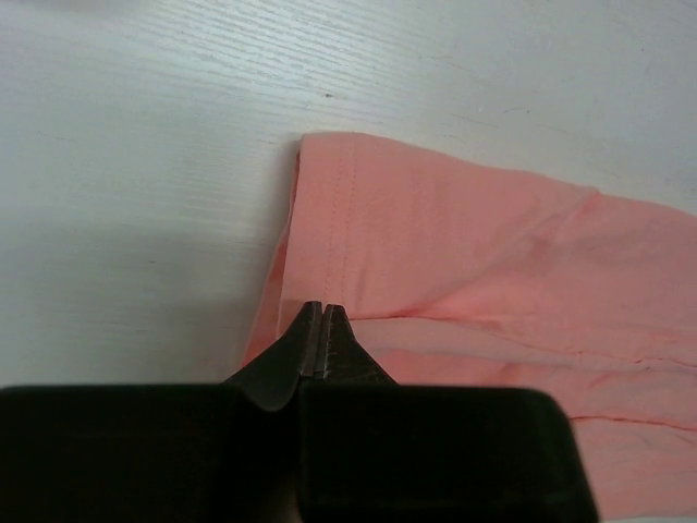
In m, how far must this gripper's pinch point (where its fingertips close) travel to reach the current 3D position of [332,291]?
0.060

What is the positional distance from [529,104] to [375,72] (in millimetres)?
90

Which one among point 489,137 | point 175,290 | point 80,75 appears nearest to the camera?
point 80,75

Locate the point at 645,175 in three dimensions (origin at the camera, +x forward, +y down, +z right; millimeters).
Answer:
(263, -56, 189)

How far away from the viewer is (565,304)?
0.265 metres

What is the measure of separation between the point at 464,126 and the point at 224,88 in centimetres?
12.0

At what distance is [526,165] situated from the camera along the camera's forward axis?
236mm

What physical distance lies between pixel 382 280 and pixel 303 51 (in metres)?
0.112

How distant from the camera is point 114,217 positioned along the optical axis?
0.184m

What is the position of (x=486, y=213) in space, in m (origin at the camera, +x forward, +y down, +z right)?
(0.227, -0.028, 0.078)

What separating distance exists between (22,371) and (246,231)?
117mm

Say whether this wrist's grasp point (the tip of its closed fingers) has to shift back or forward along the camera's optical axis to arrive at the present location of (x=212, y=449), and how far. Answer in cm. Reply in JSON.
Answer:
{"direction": "back", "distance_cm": 11.2}

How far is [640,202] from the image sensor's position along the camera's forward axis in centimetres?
25.9

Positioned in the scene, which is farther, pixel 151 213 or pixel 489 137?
pixel 489 137

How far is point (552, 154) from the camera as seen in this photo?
240 mm

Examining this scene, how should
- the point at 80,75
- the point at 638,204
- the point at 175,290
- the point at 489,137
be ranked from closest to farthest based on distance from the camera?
the point at 80,75 < the point at 175,290 < the point at 489,137 < the point at 638,204

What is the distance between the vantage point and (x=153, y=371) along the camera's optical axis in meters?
0.205

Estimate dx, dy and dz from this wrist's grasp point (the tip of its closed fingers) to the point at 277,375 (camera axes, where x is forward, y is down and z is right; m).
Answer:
(-0.065, 0.005, -0.007)

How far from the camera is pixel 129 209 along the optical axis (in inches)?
7.26

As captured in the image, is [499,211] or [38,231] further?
[499,211]

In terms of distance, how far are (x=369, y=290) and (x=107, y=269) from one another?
0.398 ft

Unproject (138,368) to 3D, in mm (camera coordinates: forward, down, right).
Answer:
(203, 49, -96)

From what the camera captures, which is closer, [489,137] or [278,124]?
[278,124]

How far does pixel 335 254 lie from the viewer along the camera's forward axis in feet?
0.678

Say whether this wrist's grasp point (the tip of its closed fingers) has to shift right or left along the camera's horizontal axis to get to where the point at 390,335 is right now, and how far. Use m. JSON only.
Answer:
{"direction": "right", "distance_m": 0.032}

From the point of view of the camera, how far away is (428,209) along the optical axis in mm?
217

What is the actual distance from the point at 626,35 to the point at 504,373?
204 millimetres
